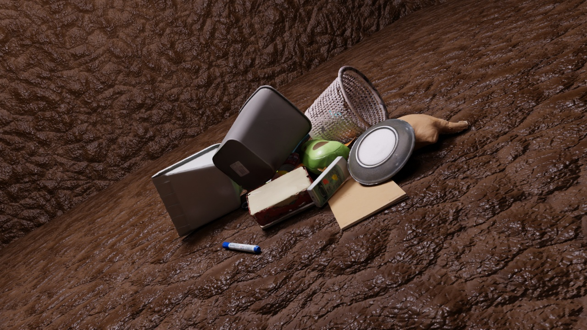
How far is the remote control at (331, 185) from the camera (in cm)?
100.7
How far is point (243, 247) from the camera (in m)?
0.983
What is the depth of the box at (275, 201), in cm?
103.1
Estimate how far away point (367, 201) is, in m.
0.937
